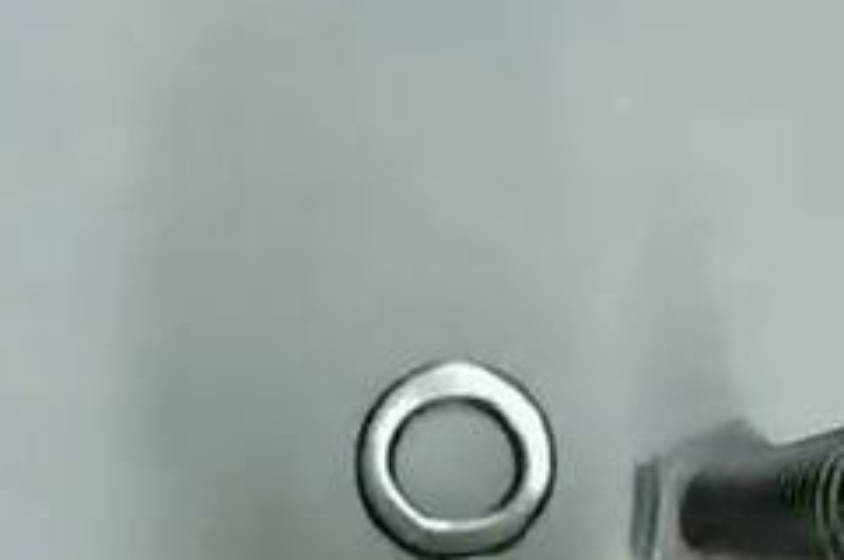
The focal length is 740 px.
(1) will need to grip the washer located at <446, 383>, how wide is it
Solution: 3.6 cm
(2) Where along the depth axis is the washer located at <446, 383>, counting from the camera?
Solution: 13.6 cm
